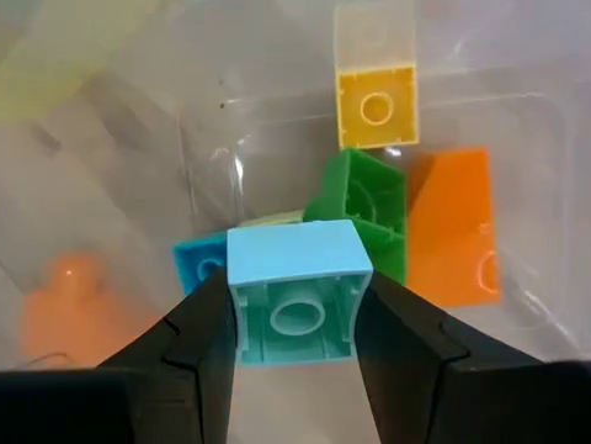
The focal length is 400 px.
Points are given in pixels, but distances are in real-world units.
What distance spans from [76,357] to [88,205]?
82 mm

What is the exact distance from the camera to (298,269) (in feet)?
0.288

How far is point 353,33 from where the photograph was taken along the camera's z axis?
18.5 cm

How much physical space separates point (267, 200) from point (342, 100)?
0.209 ft

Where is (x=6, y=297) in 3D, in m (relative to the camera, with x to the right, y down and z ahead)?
(-0.179, 0.047, 0.232)

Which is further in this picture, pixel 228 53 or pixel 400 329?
pixel 228 53

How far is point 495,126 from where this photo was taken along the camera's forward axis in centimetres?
18.8

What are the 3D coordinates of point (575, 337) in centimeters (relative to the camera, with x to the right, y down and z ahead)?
(13.5, 5.6, 20.5)

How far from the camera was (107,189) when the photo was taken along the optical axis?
0.212 metres

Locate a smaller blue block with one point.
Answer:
[197,262]

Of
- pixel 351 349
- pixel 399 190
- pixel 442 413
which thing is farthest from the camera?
pixel 399 190

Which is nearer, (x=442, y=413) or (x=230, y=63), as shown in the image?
(x=442, y=413)

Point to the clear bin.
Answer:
[559, 185]

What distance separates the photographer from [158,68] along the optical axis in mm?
196

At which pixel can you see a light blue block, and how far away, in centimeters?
[298, 294], 9.1 centimeters

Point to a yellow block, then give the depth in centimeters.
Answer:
(377, 110), 16.6 centimeters

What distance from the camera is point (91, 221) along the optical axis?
216 mm

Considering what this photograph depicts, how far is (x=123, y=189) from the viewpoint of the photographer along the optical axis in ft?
0.691

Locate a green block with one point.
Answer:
(369, 211)

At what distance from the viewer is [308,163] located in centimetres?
19.9

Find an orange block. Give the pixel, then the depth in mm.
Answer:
(450, 228), 165 mm

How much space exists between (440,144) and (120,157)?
16.1 centimetres

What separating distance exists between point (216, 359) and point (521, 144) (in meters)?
0.176
